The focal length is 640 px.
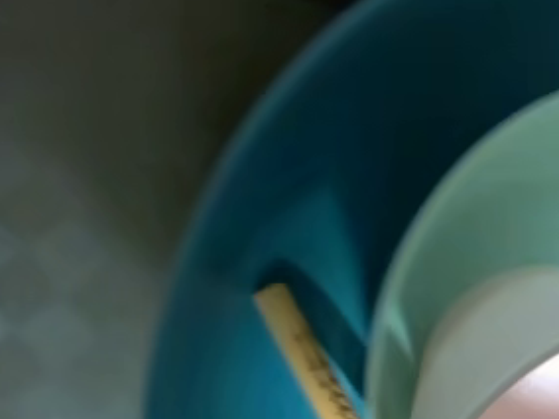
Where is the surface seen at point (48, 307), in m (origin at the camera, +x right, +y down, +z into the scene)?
(-0.051, 0.022, 0.153)

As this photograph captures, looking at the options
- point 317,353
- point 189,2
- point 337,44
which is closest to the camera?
point 337,44

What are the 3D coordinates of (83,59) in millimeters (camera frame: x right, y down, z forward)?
(-42, -33, 154)

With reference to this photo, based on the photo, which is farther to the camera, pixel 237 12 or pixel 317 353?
pixel 237 12

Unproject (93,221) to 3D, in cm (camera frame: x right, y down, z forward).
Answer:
(-4.1, 0.3, 15.4)

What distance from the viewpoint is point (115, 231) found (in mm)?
155

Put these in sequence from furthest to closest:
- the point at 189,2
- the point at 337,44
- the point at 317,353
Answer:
the point at 189,2 → the point at 317,353 → the point at 337,44

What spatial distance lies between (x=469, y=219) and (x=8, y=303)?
0.341 ft

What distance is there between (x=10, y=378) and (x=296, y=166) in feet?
0.273

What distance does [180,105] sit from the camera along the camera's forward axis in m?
0.156

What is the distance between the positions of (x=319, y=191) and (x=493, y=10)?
0.049 meters

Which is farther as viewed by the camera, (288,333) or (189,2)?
(189,2)

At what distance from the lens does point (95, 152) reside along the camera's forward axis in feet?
0.506

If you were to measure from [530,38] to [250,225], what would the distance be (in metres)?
0.069

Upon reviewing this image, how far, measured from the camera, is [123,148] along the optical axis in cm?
15.5

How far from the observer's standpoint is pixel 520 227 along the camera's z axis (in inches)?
5.77

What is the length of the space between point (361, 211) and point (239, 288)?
0.104 ft

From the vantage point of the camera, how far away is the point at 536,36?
0.128 m

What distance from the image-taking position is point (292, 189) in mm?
127

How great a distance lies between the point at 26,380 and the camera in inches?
6.02

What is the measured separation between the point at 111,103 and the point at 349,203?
0.193 feet

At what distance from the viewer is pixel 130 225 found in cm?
15.5

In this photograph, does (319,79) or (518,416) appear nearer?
(319,79)
